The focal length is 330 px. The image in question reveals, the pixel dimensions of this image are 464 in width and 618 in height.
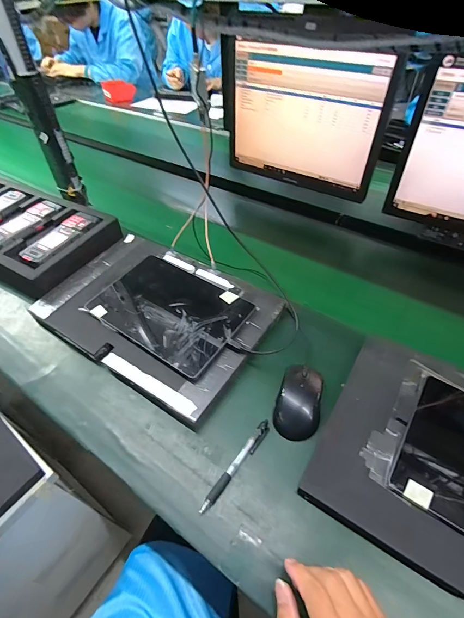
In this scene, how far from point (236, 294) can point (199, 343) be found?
113mm

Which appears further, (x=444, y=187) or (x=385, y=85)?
(x=444, y=187)

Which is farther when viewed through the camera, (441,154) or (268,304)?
(441,154)

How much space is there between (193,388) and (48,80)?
5.839 feet

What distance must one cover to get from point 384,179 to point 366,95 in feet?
0.619

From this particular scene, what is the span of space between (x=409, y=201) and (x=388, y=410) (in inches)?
18.10

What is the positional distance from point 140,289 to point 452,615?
563 mm

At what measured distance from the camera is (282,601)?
30.1 centimetres

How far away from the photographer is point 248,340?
0.516 metres

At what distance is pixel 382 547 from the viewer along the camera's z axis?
0.347 metres

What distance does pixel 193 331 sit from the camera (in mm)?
519

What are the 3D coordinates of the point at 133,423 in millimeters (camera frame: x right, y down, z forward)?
(-139, 162, 461)

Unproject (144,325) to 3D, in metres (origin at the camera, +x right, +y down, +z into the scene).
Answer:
(-0.142, 0.027, 0.529)

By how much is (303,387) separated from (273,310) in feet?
0.487

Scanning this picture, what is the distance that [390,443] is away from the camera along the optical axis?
0.403m

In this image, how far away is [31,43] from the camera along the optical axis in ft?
6.606

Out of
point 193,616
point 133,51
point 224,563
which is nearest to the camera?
point 224,563

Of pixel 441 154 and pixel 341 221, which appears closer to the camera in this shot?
pixel 441 154

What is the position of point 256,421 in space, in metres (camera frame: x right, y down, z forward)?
(0.035, 0.158, 0.459)

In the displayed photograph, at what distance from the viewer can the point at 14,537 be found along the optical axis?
520mm

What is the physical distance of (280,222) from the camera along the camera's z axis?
86.2 cm

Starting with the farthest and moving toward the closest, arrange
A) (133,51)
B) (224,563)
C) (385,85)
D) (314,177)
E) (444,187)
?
(133,51)
(314,177)
(444,187)
(385,85)
(224,563)

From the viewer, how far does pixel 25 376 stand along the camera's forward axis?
1.699ft
